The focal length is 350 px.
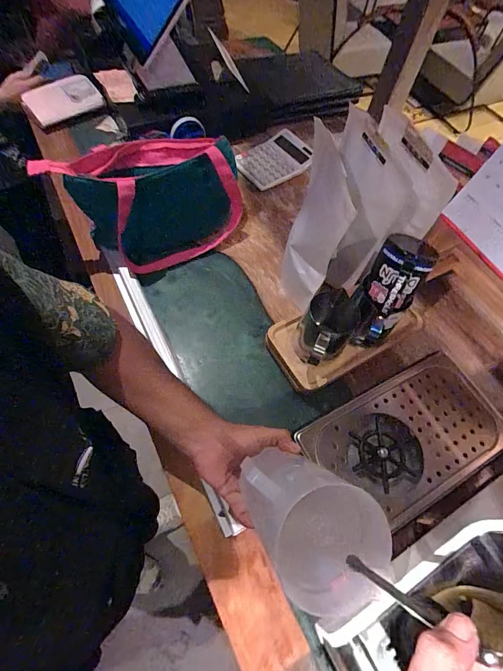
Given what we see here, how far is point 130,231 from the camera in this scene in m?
0.64

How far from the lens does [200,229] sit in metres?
0.72

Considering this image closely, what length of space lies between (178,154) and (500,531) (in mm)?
748

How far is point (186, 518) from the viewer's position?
506 mm

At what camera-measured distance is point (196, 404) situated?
1.518 ft

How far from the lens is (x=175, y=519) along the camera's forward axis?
121.5cm

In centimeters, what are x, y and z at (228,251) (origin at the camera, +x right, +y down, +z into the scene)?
(-4.8, -17.6, 72.8)

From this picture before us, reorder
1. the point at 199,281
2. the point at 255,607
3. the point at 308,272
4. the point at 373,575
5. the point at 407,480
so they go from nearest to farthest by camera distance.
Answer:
the point at 373,575 < the point at 255,607 < the point at 407,480 < the point at 308,272 < the point at 199,281

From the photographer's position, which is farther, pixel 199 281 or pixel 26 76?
pixel 26 76

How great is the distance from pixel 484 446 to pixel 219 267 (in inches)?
21.80

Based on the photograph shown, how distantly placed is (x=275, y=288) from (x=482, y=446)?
0.44 m

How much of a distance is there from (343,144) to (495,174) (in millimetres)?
231

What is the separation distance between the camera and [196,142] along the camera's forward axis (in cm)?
66.0

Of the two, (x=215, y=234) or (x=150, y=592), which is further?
(x=150, y=592)

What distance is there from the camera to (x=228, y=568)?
47.0 centimetres

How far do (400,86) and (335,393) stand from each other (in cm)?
158.7

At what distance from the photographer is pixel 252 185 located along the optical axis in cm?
84.3

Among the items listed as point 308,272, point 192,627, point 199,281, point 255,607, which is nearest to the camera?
point 255,607

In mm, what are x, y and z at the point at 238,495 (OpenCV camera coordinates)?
(-18, 212, 460)

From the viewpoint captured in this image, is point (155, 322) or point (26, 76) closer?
point (155, 322)

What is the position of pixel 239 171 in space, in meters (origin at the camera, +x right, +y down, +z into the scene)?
(-0.029, -0.402, 0.857)

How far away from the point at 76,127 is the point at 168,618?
1.47 metres

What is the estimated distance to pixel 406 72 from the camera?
1450 millimetres
